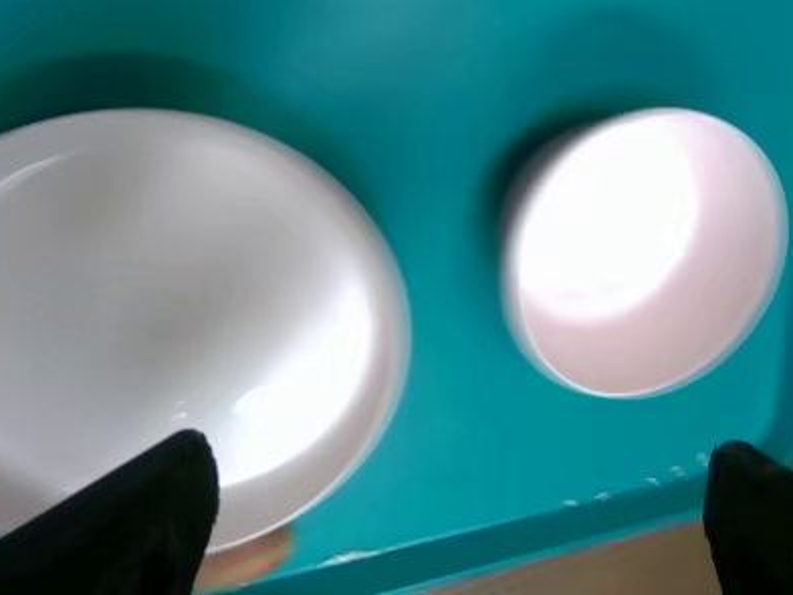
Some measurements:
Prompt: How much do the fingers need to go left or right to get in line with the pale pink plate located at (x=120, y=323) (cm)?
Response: 13.0 cm to the left

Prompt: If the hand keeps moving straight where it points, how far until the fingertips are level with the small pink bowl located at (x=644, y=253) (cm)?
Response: 20.2 cm

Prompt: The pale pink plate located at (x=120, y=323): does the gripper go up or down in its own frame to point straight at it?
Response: down

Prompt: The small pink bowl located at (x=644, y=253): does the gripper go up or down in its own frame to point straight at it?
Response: down

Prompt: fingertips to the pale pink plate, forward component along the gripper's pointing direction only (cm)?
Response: 13.6 cm

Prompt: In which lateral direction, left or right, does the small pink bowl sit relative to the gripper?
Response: right

